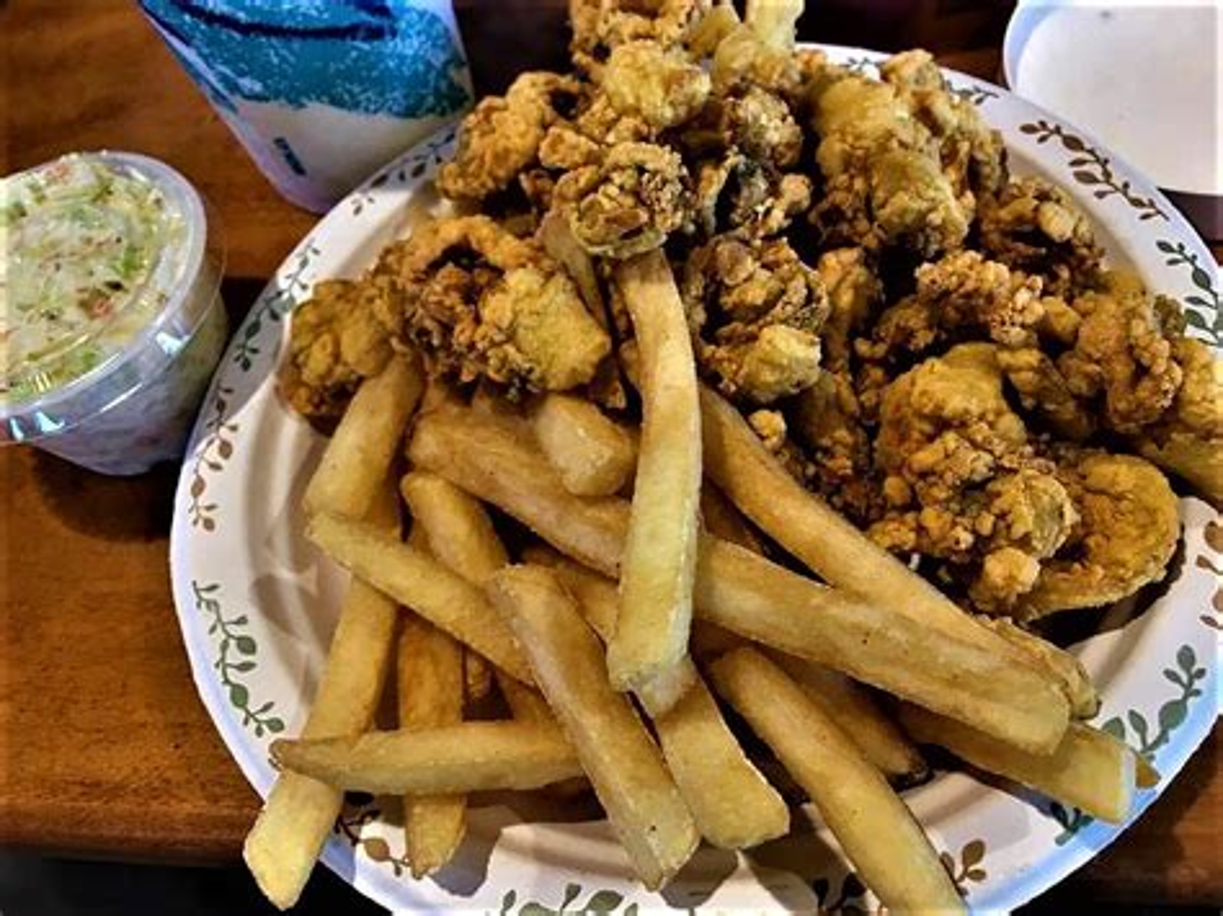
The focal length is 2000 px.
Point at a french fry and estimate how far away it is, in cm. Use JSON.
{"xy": [757, 592], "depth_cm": 35.3}
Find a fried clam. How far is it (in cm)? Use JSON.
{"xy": [968, 478], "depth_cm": 36.7}
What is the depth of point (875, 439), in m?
0.393
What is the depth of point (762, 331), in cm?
37.6
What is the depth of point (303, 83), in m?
0.482
